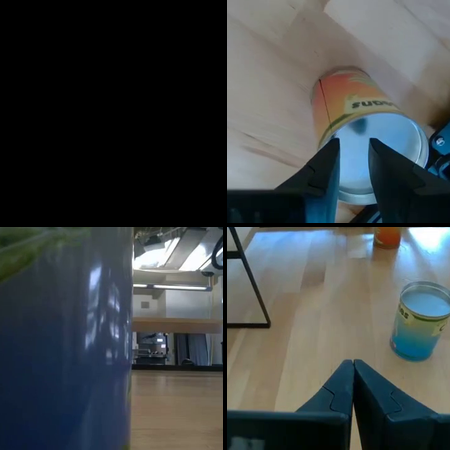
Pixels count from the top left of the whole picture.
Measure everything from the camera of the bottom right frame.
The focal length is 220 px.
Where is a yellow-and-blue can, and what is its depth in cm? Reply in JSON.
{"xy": [422, 319], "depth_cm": 26.3}
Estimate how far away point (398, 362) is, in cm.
32.9
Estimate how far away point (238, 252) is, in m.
0.28
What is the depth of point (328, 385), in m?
0.07
